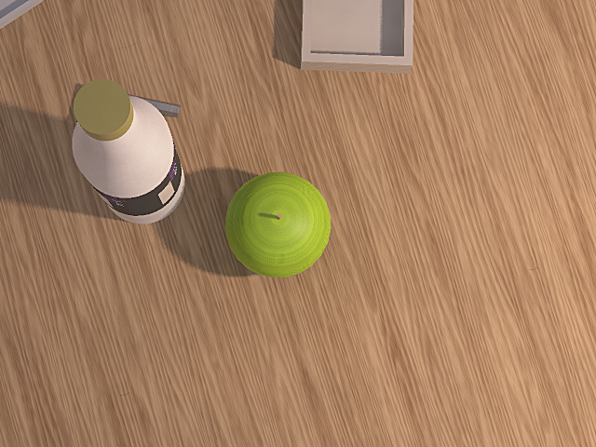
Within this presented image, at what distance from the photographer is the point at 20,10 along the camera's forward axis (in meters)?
0.860

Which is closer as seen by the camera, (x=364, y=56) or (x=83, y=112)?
(x=83, y=112)

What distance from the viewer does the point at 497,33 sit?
87.9cm

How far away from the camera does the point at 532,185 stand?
2.833ft

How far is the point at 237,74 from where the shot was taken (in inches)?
34.15

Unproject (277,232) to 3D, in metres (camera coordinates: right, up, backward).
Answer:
(-0.014, -0.006, -0.785)

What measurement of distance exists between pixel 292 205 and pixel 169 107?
0.132 metres

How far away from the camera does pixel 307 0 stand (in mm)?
854

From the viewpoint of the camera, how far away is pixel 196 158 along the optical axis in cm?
85.8

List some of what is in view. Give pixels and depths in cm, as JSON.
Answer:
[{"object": "bottle", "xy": [127, 153], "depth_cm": 67.7}]

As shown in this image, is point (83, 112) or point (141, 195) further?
point (141, 195)

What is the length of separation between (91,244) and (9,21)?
0.175 m

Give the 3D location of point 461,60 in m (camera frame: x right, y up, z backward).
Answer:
(0.121, 0.121, -0.875)

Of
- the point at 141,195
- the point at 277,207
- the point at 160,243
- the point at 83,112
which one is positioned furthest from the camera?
the point at 160,243

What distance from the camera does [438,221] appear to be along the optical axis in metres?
0.858

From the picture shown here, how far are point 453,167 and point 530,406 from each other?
0.591ft

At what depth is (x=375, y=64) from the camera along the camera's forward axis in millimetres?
851

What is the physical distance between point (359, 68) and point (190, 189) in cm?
15.1
